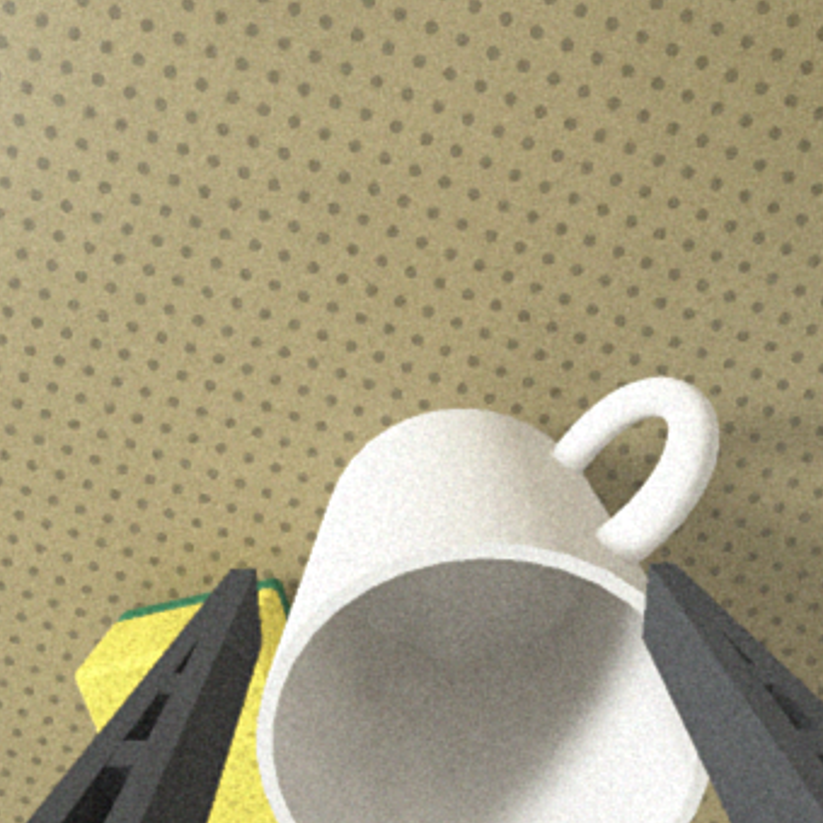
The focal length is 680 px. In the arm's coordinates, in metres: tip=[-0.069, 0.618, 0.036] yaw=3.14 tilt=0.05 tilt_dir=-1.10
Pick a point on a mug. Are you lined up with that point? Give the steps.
Mug: pixel (487, 671)
Going straight down, the gripper lands at: (450, 559)
Gap right in the picture ≈ 0.015 m
Gap up in the picture ≈ -0.082 m
Picture right, in the arm's axes = (cos(yaw), sin(yaw)) = (cos(3.14), sin(3.14)) = (-1.000, 0.002)
Picture up, in the arm's axes = (-sin(yaw), cos(yaw)) = (-0.002, -1.000)
Move = gap right × picture right + gap up × picture up = 0.015 × (-1.000, 0.002) + (-0.082) × (-0.002, -1.000) = (-0.015, 0.082) m
New position = tip + move = (-0.069, 0.618) + (-0.015, 0.082) = (-0.084, 0.700) m
Length of the move = √((-0.015)² + 0.082²) = 0.083 m
Lined up (within 0.02 m)? 0.083 ≥ 0.02, so no
